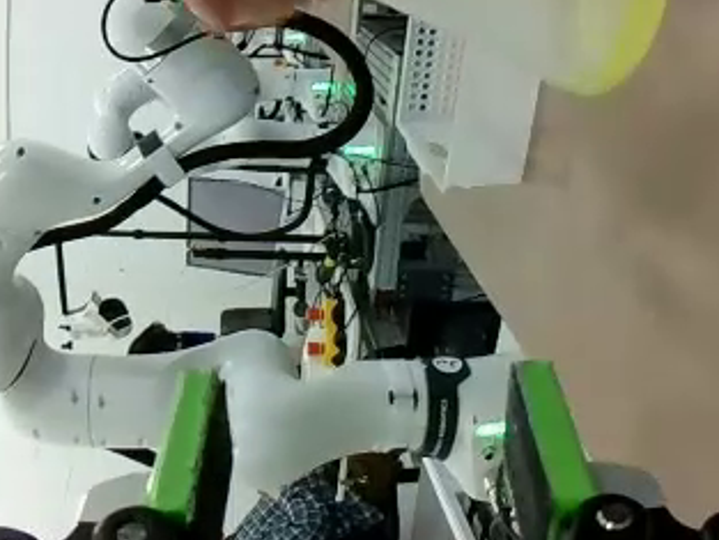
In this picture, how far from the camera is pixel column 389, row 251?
206 centimetres.
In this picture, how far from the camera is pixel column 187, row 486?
12 centimetres.
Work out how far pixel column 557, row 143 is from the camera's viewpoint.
65 centimetres.
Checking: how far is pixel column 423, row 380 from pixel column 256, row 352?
20 centimetres.
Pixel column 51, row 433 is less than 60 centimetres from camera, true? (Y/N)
N.
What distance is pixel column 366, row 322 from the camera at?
213 centimetres.
